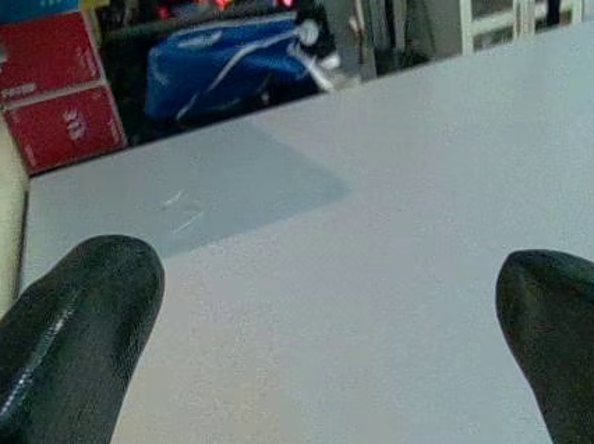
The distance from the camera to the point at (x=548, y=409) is 9.0 cm.
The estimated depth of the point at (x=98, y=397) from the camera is 7.7 cm.
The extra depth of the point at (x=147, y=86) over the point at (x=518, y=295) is 77.2 cm.
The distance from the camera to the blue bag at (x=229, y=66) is 86.6 cm.
